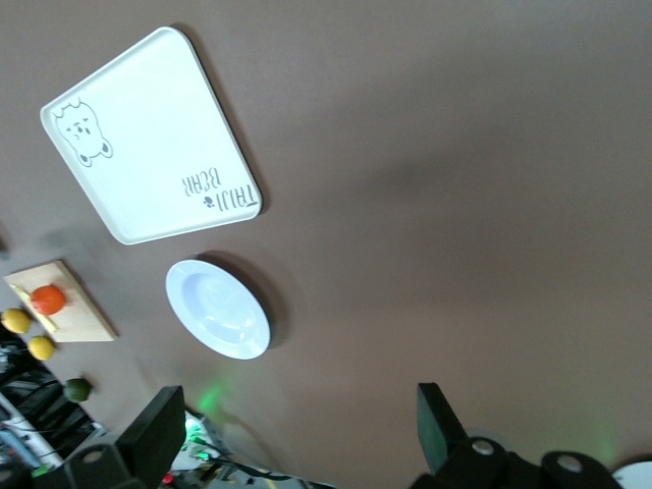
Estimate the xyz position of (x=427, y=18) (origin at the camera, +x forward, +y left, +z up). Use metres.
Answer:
(0.365, -0.092, 0.212)

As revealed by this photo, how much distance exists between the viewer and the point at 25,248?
97.3 cm

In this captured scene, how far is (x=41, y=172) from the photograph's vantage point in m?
0.77

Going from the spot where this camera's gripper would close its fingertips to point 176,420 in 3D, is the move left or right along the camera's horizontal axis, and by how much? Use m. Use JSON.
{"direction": "left", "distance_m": 0.044}

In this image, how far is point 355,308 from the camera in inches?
23.42

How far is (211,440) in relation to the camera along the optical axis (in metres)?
1.04

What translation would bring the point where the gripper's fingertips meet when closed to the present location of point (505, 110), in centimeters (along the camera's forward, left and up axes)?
(21.2, -18.1, 19.0)

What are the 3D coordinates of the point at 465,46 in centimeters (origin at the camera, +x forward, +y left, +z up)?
(36.3, -12.7, 18.6)

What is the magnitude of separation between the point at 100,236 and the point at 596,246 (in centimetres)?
84.2

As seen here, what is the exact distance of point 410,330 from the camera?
571mm

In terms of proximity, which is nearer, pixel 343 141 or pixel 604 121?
pixel 604 121

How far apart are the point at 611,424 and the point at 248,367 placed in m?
0.61

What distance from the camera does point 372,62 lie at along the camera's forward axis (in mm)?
406

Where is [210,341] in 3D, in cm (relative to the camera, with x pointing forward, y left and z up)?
(75.8, 22.7, -18.4)

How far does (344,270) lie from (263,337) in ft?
0.70

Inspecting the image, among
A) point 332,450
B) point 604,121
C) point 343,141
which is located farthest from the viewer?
point 332,450

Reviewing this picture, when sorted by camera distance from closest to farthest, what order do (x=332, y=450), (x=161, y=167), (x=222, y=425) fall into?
(x=161, y=167)
(x=332, y=450)
(x=222, y=425)

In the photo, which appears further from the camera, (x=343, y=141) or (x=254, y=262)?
(x=254, y=262)

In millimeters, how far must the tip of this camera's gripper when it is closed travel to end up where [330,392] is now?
609

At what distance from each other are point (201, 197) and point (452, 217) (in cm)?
37.6

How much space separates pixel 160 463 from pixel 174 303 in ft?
2.16

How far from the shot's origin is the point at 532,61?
1.140 ft

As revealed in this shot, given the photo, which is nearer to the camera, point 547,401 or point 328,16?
point 328,16

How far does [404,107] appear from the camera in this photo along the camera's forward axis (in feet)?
1.36

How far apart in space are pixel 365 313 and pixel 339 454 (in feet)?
1.39

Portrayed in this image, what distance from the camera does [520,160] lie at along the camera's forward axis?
1.290 ft

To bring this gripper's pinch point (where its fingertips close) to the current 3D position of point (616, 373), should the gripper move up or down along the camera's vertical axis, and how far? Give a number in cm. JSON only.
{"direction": "down", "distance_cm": 9.2}
